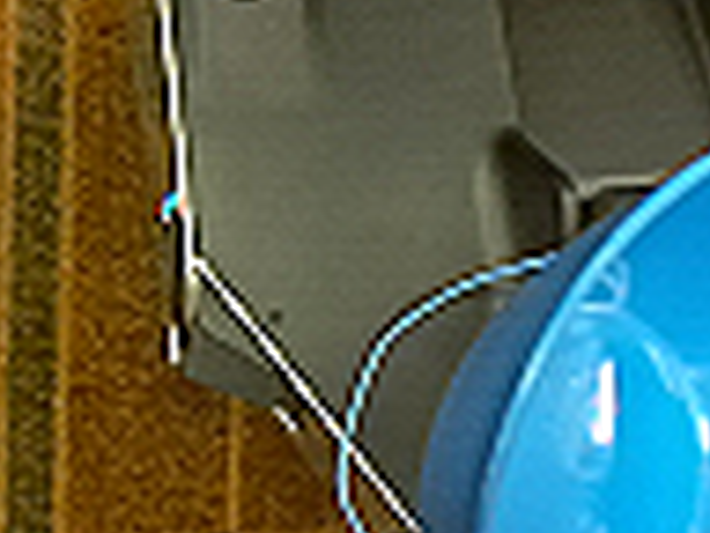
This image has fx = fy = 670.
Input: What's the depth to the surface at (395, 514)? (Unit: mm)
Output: Depth: 381 millimeters.
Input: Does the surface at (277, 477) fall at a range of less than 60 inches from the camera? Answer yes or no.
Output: yes
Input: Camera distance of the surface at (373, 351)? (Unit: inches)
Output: Close to 15.8 inches.
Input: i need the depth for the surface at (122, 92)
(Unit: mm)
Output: 684 millimeters.
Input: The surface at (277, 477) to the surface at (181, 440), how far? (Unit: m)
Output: About 0.113 meters.
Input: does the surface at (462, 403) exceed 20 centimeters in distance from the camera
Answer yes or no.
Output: no
